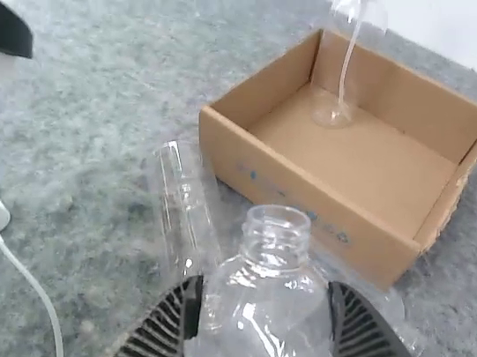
Input: Let me know whether the box exceeds 0.3 m in width. True or false?
Output: false
Input: Compute the norm of the vector from the tube near column 37, row 288 to the box near column 294, row 189. Roughly is fine.
Output: 0.17 m
